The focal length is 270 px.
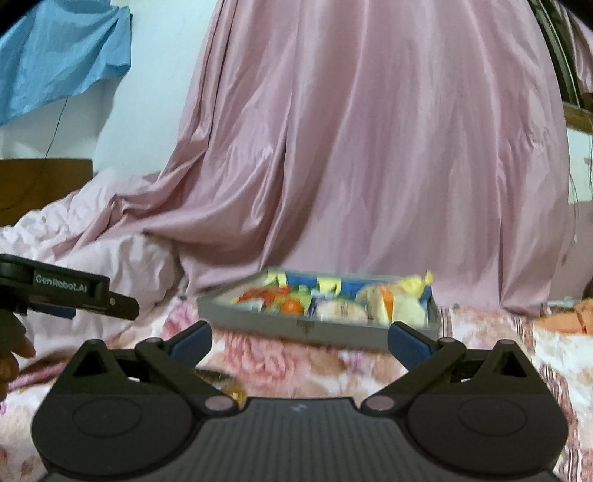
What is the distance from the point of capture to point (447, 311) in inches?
16.17

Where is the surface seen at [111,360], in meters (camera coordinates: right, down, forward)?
(-0.056, 0.031, 0.062)

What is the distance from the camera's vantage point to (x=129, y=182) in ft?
2.54

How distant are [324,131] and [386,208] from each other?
0.784 ft

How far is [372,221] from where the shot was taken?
2.020 ft

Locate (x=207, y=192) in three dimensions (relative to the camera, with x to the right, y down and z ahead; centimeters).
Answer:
(-22.9, -15.7, 63.9)

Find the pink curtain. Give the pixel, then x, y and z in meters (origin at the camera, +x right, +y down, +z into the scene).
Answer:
[371, 148], at (0.170, -0.259, 0.609)

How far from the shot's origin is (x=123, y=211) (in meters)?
0.57

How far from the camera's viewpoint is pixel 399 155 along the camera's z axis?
21.77 inches

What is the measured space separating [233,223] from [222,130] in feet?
0.85

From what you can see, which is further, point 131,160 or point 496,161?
point 131,160

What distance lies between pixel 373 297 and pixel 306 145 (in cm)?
38.2

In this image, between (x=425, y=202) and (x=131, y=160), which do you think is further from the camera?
(x=131, y=160)

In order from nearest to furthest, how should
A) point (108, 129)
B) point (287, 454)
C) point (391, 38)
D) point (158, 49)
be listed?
point (287, 454), point (391, 38), point (158, 49), point (108, 129)

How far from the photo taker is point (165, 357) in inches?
2.86

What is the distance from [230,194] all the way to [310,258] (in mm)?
251

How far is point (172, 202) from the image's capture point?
64.8cm

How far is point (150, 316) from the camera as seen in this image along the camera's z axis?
492 mm
